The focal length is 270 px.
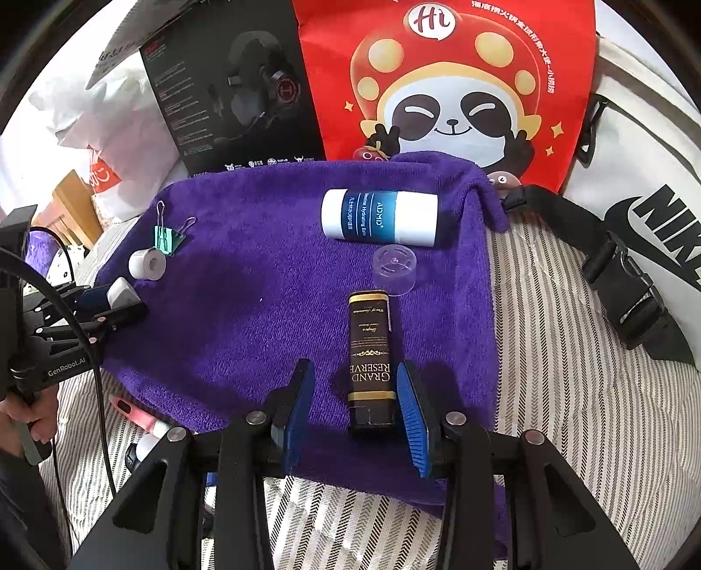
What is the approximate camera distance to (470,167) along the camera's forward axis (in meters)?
0.165

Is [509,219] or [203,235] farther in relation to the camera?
[203,235]

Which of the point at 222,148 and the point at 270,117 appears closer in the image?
the point at 270,117

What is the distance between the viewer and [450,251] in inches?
6.76

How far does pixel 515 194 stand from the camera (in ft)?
0.582

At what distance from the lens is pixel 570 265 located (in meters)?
0.162

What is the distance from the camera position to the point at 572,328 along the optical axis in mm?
135

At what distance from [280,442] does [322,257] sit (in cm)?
13.5

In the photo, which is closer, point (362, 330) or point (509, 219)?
point (362, 330)

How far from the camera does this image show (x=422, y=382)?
0.309ft

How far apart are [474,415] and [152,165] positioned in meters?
0.421

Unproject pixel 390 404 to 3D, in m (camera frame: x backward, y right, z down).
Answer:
(-0.116, 0.016, 0.049)

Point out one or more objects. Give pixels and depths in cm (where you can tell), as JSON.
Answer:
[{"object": "clear cap", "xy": [394, 272]}, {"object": "striped bedcover", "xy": [548, 342], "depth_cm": 13.4}, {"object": "black-and-gold tube", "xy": [370, 364], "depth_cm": 12.8}, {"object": "blue-and-white balm stick", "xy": [379, 217], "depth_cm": 16.1}]

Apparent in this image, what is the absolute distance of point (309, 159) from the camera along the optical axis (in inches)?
9.78

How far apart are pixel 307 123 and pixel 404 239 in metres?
0.156

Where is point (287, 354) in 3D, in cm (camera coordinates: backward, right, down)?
(-14.7, -3.9, 3.2)

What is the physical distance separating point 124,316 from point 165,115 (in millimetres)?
250

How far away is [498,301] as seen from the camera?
15.5 cm
